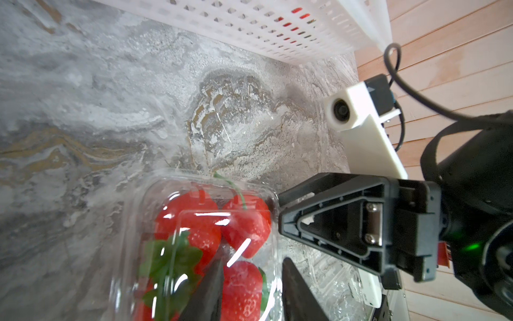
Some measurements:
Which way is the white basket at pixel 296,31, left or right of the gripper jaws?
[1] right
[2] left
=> 1
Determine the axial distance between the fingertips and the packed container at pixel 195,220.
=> 0.016 m.
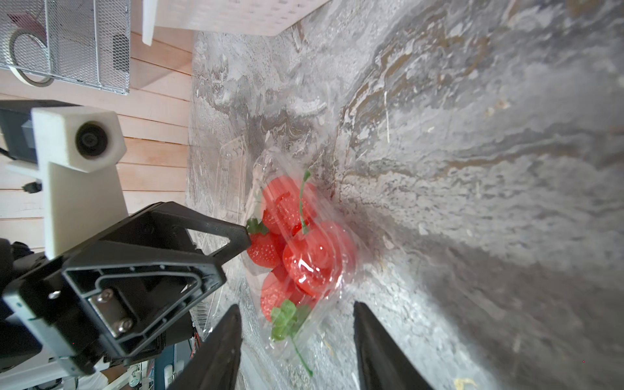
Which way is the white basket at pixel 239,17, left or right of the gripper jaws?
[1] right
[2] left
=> 2
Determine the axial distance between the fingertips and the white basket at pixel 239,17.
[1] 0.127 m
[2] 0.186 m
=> 1
